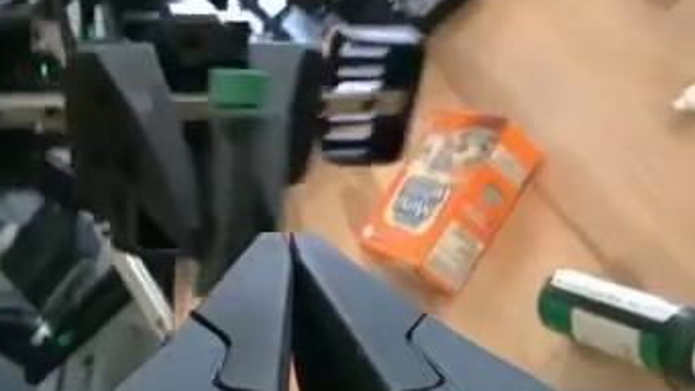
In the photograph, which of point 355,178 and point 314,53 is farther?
point 355,178

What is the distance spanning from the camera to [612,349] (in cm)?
35.0

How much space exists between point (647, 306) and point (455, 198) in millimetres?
144

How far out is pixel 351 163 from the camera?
11.09 inches

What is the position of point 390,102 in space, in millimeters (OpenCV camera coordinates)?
(16, -37, 265)

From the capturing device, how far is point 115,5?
0.259 metres

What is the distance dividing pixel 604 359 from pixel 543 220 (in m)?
0.105

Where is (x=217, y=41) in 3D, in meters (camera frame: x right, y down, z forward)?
(-0.048, -0.057, 0.237)

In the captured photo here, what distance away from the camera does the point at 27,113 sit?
0.215 meters

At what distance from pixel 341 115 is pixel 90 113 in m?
0.099

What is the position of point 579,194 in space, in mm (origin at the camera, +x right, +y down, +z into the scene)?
(143, -2, 445)

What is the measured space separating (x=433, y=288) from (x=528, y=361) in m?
0.086

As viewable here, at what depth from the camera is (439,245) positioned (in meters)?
0.450

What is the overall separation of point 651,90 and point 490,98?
0.131 metres

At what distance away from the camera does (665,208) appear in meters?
0.402

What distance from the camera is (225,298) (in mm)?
79

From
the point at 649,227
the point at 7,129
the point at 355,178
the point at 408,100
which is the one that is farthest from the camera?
the point at 355,178

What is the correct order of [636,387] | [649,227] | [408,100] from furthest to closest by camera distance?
[649,227], [636,387], [408,100]

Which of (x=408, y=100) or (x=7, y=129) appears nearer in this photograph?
(x=7, y=129)

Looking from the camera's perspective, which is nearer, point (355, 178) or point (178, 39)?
point (178, 39)

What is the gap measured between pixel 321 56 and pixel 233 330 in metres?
0.175

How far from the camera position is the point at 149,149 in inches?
7.23

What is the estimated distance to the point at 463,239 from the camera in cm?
45.9
